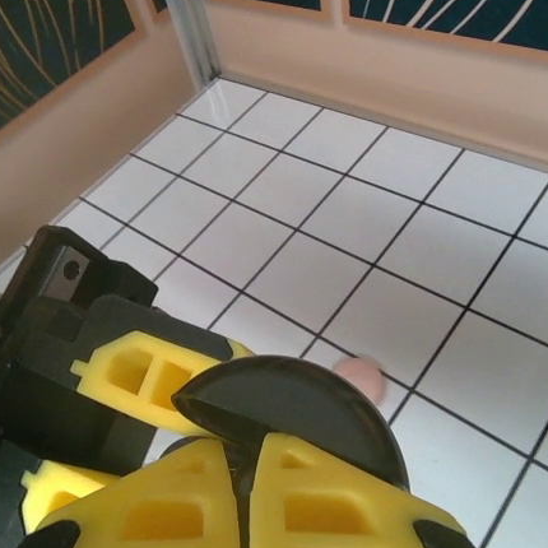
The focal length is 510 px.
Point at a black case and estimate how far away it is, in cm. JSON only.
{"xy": [296, 411], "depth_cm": 9.1}
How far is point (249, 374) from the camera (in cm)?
9.6
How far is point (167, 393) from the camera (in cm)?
12.0
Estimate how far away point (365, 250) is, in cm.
53.8
